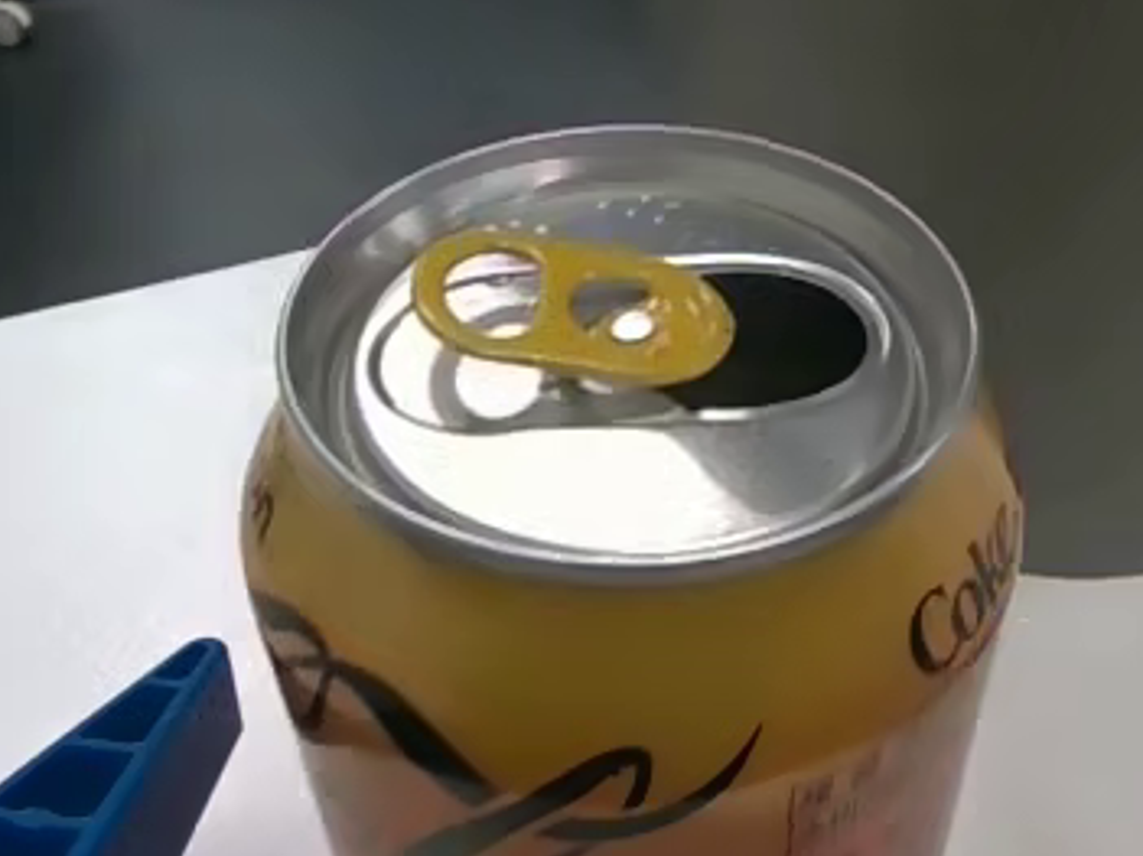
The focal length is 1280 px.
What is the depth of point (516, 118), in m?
1.740
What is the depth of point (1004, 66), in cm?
17.6
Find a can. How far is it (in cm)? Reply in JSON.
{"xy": [633, 694], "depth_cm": 8.5}
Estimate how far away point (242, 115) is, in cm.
174.0
